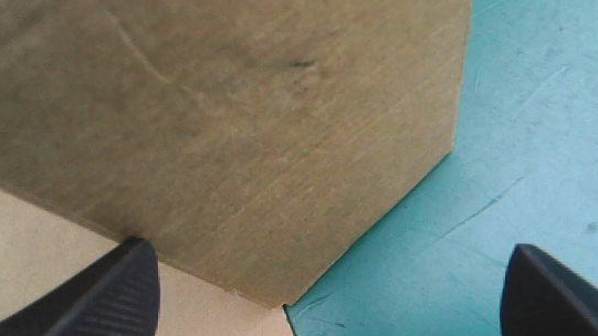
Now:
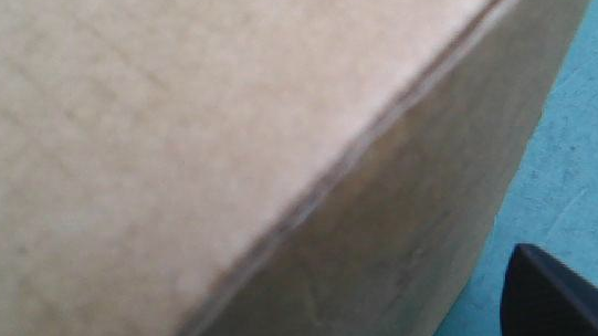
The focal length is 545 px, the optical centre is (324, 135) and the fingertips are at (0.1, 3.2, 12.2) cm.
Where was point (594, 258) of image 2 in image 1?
[563, 128]
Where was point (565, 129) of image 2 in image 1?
[556, 11]
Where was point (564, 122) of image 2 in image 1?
[556, 4]
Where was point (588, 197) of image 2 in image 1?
[567, 74]
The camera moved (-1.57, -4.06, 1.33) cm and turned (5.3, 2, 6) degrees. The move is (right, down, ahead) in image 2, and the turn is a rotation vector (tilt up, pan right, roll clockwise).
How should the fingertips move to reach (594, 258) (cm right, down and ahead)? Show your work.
Match in image 1: (563, 128)
Lens distortion: small
Without the rotation = (563, 128) rotated by (-5.3, -2, -6) degrees = (542, 154)
Shift in y = 154 − 258 = -104 px
Pixels from centre = 154 − 135 = 19 px
Depth = (focal length × move down − pixels from centre × move ahead) ÷ shift = (545 × (-4.06) − 19 × 1.33) ÷ (-104) = (-2212.7 − 25.27) ÷ (-104) = -2237.97 ÷ (-104) = 21.5 cm
Right of the camera ≈ 10.5 cm
Down from the camera ≈ 4.8 cm
From the fingertips = (right, down, depth) − fingertips = (10.5, 4.8, 21.5) − (0.1, 3.2, 12.2) = (10.4, 1.6, 9.3) cm
Is that point where the fingertips would close? no
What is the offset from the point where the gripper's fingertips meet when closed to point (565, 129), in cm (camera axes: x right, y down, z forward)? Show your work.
Match in image 1: (556, 11)
Lens distortion: small
Without the rotation = (556, 11) rotated by (-5.3, -2, -6) degrees = (519, 43)
Shift in y = 43 − 129 = -86 px
Pixels from centre = 43 − 135 = -92 px
Depth = (focal length × move down − pixels from centre × move ahead) ÷ shift = (545 × (-4.06) − (-92) × 1.33) ÷ (-86) = (-2212.7 − (-122.36)) ÷ (-86) = -2090.34 ÷ (-86) = 24.3 cm
Right of the camera = (x − centre x) × depth ÷ focal length = (565 − 324) × 24.3 ÷ 545 = 10.7 cm
Down from the camera = (y − centre y) × depth ÷ focal length = (129 − 135) × 24.3 ÷ 545 = -0.3 cm
From the fingertips = (right, down, depth) − fingertips = (10.7, -0.3, 24.3) − (0.1, 3.2, 12.2) = (10.6, -3.5, 12.1) cm
Is that point where the fingertips would close? no
